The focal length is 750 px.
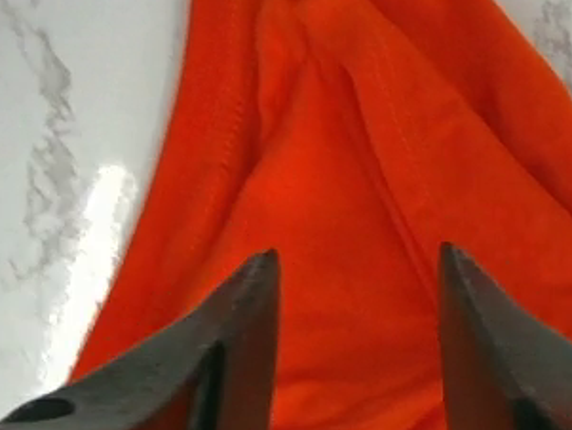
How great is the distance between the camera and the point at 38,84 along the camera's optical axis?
286mm

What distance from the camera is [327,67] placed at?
0.27 m

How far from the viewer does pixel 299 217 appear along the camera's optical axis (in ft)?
0.91

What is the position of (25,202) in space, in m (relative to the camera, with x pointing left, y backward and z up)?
(0.097, -0.290, 0.005)

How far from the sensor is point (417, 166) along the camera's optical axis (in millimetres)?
272

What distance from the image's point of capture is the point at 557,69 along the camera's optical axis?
0.29 m

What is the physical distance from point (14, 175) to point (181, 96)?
2.72 inches

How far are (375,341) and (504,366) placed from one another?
0.639 feet

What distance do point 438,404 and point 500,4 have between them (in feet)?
0.52

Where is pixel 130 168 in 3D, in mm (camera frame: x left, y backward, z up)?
(58, -290, 18)

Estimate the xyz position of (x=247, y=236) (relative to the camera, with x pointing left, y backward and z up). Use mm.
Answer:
(13, -275, -8)

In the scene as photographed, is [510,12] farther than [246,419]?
Yes

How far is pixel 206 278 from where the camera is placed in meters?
0.28

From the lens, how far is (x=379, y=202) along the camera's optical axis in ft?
0.92

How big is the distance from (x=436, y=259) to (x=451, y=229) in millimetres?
13

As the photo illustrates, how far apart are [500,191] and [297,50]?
0.09 m

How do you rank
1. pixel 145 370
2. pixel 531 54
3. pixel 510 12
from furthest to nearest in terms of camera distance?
pixel 510 12 → pixel 531 54 → pixel 145 370

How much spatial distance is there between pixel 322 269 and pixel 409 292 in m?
0.03

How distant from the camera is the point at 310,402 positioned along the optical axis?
0.919ft

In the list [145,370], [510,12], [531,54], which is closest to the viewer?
[145,370]

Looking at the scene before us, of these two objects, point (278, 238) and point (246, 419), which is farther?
point (278, 238)

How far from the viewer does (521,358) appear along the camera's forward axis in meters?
0.09

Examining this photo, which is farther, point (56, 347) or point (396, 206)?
point (56, 347)
